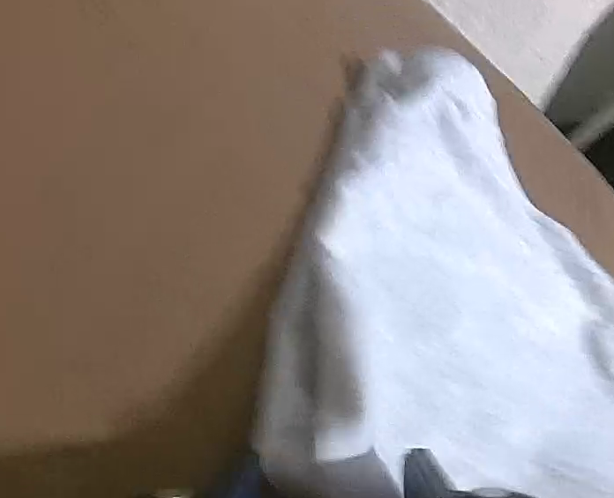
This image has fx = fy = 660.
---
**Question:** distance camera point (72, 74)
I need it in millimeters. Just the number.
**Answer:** 291

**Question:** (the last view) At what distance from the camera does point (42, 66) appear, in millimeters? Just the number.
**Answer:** 282

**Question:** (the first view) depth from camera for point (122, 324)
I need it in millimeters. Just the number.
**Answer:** 220

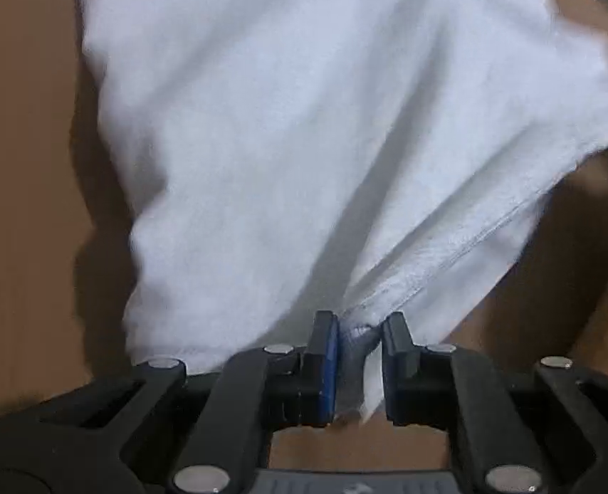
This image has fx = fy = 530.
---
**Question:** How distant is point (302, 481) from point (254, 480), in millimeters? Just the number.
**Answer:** 7

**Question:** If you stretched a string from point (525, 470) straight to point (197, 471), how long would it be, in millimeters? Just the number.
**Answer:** 45

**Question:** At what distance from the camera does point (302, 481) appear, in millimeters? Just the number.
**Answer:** 68

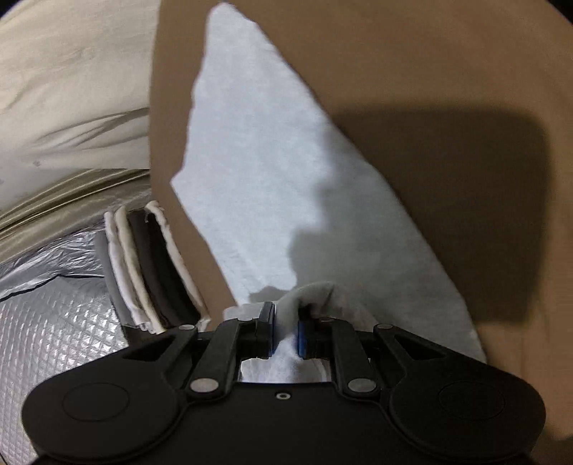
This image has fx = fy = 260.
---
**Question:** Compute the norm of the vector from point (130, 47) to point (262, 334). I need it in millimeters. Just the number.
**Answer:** 771

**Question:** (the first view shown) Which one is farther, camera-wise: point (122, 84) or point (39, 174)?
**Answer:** point (122, 84)

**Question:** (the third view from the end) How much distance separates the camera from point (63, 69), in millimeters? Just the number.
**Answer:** 290

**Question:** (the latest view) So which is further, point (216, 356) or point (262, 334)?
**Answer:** point (262, 334)

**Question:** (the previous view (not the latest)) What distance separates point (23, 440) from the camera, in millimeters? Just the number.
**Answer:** 70

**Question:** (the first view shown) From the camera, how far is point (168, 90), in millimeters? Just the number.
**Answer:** 327

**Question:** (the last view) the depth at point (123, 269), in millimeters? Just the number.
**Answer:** 575

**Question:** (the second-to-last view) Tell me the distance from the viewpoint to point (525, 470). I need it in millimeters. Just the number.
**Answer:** 64

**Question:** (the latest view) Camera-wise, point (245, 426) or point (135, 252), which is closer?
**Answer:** point (245, 426)

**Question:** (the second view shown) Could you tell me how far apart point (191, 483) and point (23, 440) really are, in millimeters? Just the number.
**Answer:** 28

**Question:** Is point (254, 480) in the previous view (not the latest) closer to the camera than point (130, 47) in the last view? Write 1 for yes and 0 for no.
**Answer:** 1

